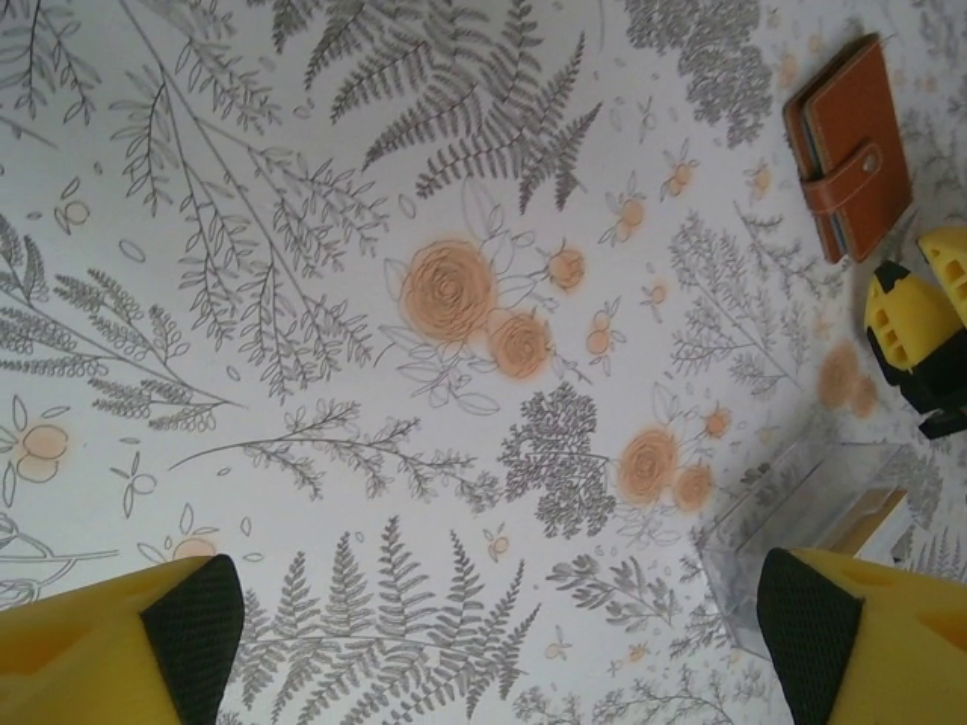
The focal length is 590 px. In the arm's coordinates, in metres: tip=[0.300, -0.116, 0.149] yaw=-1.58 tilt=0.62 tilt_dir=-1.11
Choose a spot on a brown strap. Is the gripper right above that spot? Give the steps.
Brown strap: at (834, 189)
Going straight down, the gripper lands at: (289, 405)
Gap right in the image ≈ 0.289 m
Gap up in the image ≈ 0.083 m
Image right, in the arm's axes = (cos(yaw), sin(yaw)) = (cos(-1.58), sin(-1.58)) = (-0.009, -1.000)
Image up, in the arm's axes = (-sin(yaw), cos(yaw)) = (1.000, -0.009)
Move = gap right · image right + gap up · image up = 0.289 · (-0.009, -1.000) + 0.083 · (1.000, -0.009) = (0.080, -0.290) m
Goal = tip + move = (0.300, -0.116) + (0.080, -0.290) = (0.380, -0.406) m
Length of the move = √(0.080² + (-0.290)²) = 0.301 m
Lined up (within 0.02 m)? 0.301 ≥ 0.02, so no
